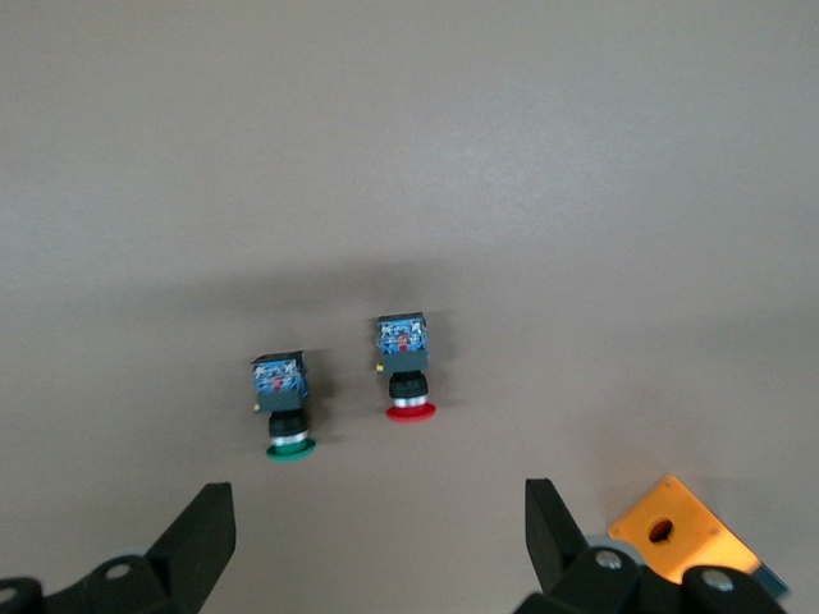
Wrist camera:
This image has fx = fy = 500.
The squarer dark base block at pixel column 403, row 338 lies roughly 7.9 inches from the fingertips.
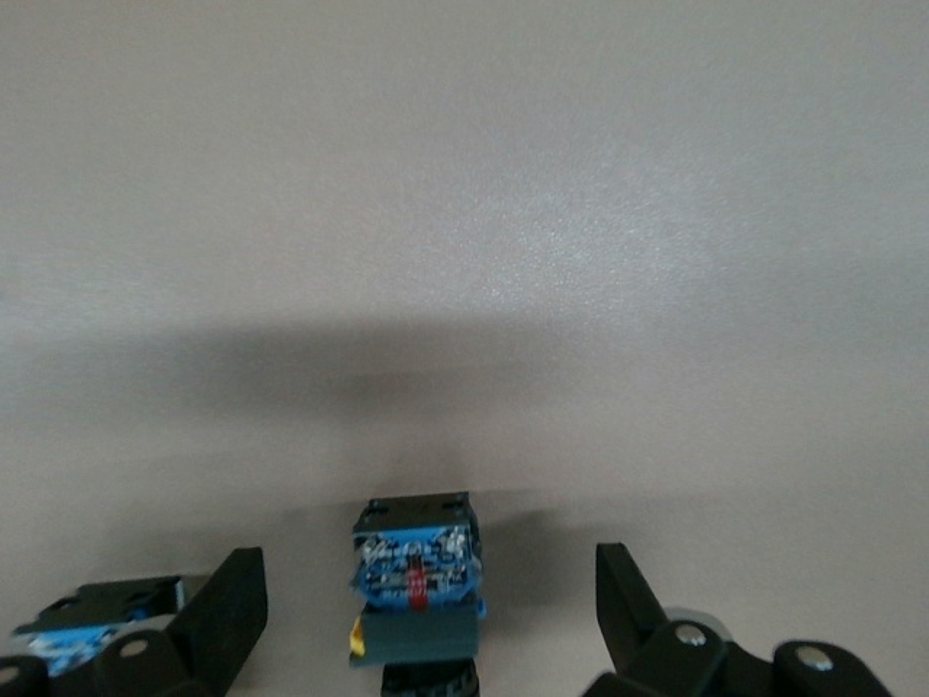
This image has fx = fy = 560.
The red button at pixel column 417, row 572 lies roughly 0.6 inches from the fingertips.
